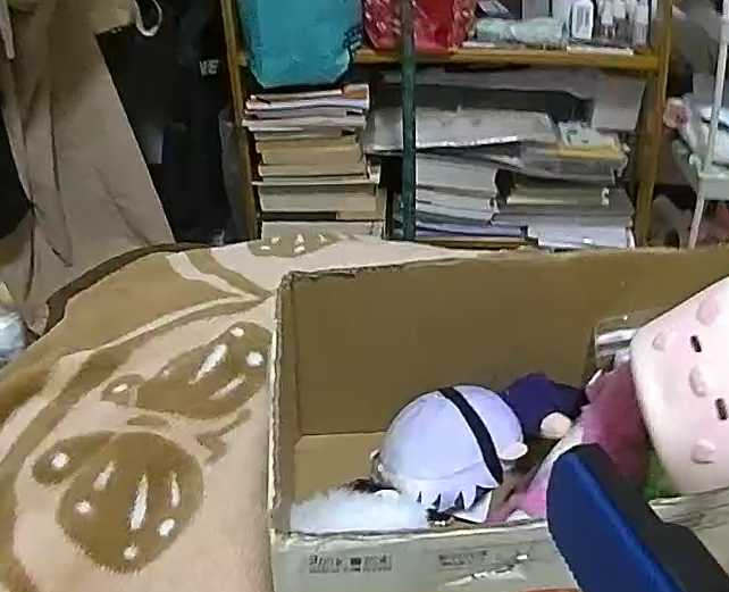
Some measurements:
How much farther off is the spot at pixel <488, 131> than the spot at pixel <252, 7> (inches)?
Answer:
6.1
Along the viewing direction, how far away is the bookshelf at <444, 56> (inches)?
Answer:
39.8
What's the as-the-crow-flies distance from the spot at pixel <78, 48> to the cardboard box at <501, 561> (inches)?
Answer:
38.0
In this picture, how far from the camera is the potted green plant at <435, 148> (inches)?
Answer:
not in the image
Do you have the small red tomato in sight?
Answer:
nope
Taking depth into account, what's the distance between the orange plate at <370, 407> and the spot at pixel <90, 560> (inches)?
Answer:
orange plate not visible
